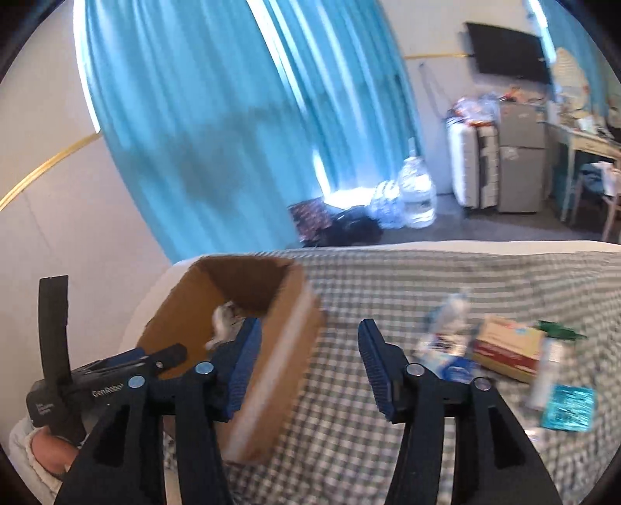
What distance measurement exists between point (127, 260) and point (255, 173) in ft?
2.71

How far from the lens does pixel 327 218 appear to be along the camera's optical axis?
66.27 inches

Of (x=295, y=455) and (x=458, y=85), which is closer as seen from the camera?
(x=295, y=455)

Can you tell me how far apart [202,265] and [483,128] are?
1578 millimetres

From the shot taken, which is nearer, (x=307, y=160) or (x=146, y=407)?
(x=146, y=407)

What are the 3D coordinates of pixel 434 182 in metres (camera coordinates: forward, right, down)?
(1.701, 1.020, -0.636)

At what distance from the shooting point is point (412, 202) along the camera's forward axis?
1.37 meters

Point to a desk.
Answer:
(582, 144)

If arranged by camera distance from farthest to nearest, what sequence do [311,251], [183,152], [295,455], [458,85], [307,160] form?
1. [307,160]
2. [458,85]
3. [183,152]
4. [311,251]
5. [295,455]

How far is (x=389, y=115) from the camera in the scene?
1538 mm

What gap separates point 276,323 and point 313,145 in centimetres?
193.1

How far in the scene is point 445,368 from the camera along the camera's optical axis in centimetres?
24.5

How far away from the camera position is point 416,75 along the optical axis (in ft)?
3.97

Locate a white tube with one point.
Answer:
(543,373)

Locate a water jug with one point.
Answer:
[417, 194]

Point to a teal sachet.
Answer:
[569,402]

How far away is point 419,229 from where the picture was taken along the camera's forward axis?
4.801 ft

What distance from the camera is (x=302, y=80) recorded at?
5.006 feet

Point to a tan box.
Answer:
[509,346]

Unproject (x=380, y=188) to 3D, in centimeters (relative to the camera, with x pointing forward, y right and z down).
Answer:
(164.2, 50.8, -52.0)

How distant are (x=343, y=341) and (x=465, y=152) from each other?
1429 millimetres

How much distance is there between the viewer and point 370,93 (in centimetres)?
147.6
